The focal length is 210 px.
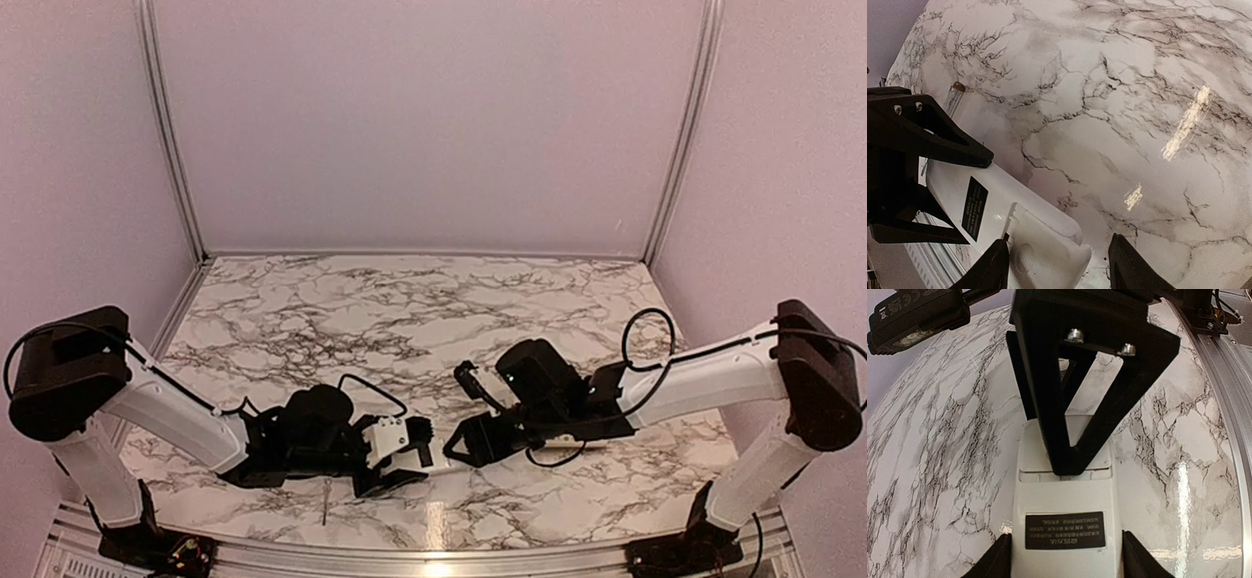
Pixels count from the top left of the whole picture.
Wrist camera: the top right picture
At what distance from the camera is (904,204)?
0.409 ft

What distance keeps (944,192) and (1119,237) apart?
115 mm

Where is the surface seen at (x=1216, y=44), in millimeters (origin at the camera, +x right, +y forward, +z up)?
(116, 106, 71)

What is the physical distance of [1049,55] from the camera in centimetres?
16.9

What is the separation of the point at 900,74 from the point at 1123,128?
467 mm

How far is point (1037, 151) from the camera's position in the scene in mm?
162

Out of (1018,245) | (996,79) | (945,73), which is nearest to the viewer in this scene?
(1018,245)

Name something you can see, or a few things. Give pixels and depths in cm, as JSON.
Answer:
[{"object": "battery cover", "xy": [1048, 238], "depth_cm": 7.9}]

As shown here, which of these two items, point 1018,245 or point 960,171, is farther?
point 960,171

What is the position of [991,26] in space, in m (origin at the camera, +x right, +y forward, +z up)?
(-0.077, 0.216, 0.141)

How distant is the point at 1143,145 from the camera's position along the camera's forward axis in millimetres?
126

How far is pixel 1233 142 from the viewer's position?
98 millimetres

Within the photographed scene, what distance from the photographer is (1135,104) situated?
132mm

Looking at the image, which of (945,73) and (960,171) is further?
(945,73)

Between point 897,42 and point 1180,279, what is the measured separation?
2.373 ft

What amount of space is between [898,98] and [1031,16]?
15.5cm

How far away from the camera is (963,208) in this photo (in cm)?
11.3

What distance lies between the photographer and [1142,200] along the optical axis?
0.400 ft
